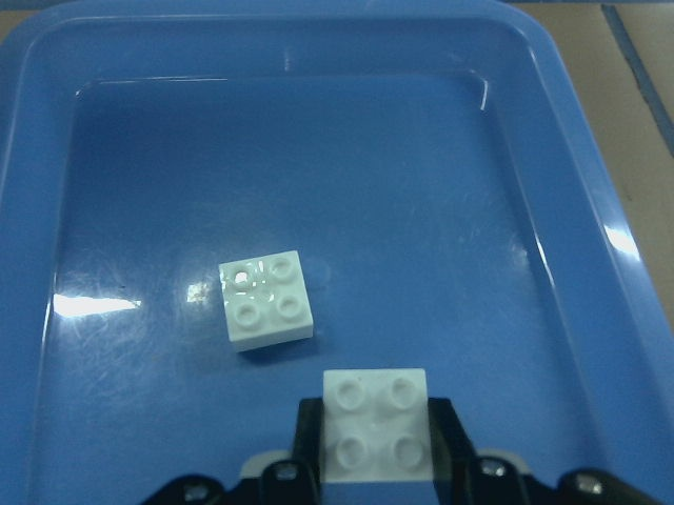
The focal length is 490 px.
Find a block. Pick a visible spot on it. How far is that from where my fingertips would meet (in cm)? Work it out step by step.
Where the fingertips would meet: at (375, 428), depth ≈ 16.0 cm
Block: at (268, 310), depth ≈ 18.7 cm
Forward = object depth - fingertip depth = 18.7 - 16.0 = 2.7 cm
Right of the fingertips ≈ -3.9 cm
Down from the fingertips ≈ -3.5 cm
Total distance = √(forward² + right² + down²) = √(2.7² + (-3.9)² + (-3.5)²) = 5.9 cm
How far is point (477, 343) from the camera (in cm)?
20.9
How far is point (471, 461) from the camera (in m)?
0.118
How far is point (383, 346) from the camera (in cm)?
20.6
